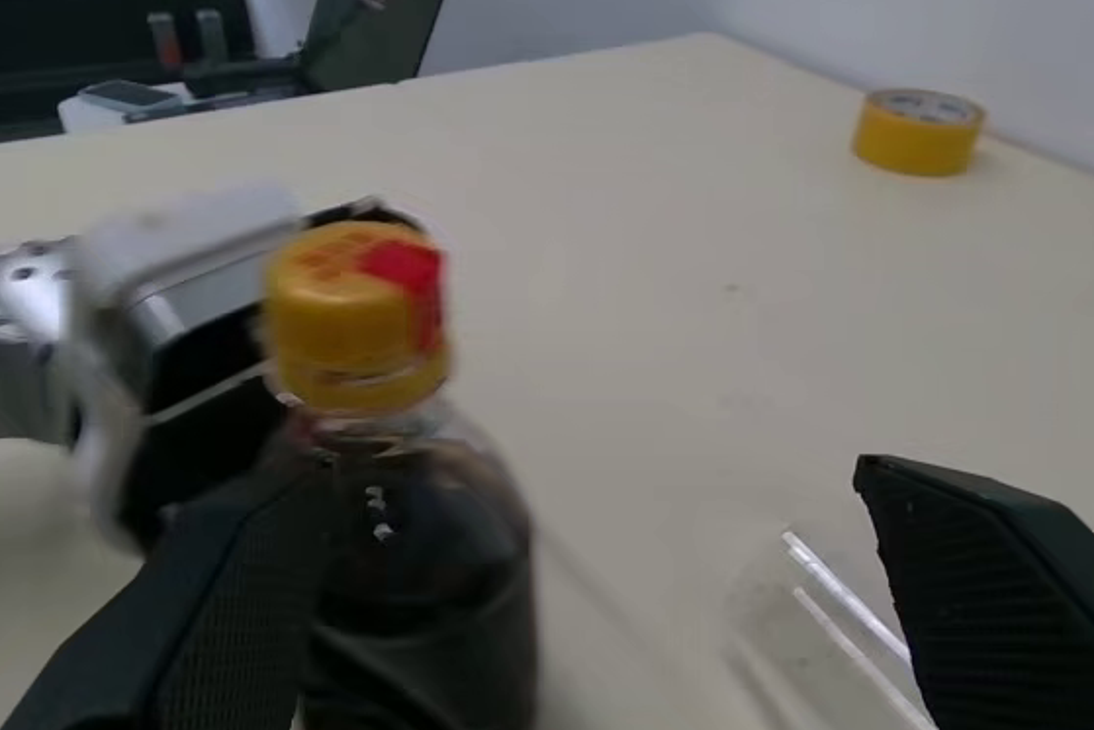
the yellow cap at (353, 308), width
Approx. 2.7 cm.

